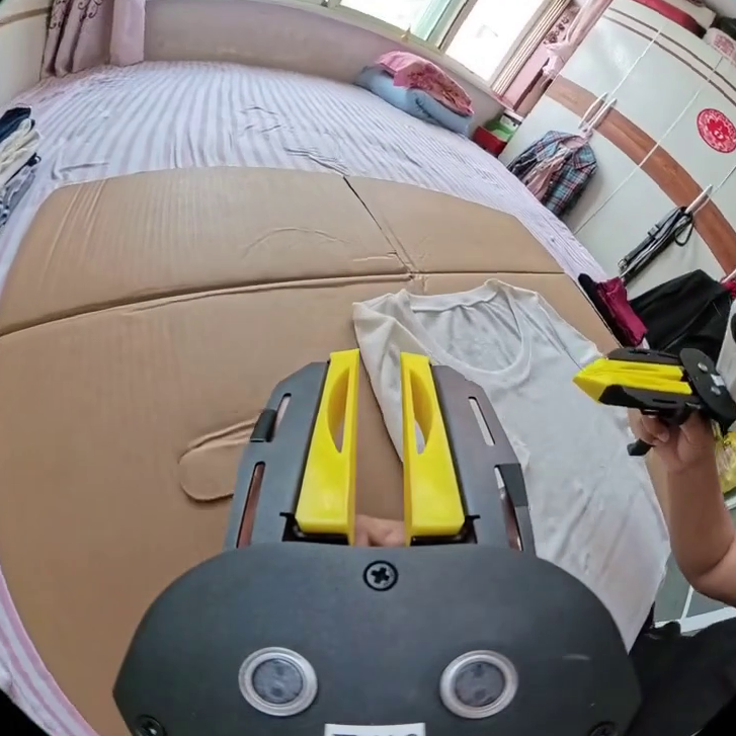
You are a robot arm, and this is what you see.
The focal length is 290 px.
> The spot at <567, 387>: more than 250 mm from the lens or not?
Yes
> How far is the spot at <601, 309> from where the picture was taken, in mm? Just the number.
922
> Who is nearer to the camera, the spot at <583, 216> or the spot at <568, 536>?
spot at <568, 536>
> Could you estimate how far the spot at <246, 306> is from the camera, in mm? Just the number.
319
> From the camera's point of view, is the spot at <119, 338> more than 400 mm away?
No
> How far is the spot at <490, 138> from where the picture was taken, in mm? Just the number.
2343
